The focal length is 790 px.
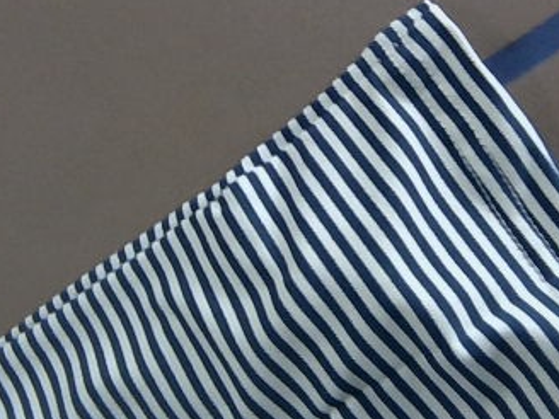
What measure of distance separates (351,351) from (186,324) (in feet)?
0.168

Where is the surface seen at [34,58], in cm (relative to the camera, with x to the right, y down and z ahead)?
(-8.3, -5.1, 26.5)

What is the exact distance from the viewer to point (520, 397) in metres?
0.217

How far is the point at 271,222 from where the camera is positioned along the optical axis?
0.771 ft

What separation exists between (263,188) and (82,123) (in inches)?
2.66

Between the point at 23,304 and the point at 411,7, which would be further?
the point at 23,304

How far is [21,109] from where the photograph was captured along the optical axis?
0.872 feet

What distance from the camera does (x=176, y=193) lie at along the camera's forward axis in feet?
0.826

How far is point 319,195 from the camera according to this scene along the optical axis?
23.1 centimetres

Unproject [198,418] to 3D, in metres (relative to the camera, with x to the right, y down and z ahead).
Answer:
(-0.024, 0.062, 0.241)

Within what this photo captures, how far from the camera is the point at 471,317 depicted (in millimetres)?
217

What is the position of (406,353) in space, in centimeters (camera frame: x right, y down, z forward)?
(3.5, 4.0, 22.3)

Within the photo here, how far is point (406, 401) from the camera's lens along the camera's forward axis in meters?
0.226

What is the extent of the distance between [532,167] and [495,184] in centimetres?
1.1

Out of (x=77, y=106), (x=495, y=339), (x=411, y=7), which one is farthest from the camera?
(x=77, y=106)

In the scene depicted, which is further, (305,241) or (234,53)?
(234,53)

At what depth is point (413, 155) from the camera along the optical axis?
0.227 meters

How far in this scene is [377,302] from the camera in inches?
8.71

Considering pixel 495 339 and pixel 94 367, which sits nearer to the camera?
pixel 495 339

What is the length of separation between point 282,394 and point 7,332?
0.094m

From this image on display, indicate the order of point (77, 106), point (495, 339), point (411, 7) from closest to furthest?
point (495, 339), point (411, 7), point (77, 106)

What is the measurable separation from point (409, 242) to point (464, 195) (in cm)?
2.1

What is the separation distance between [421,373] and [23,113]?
15.5 cm
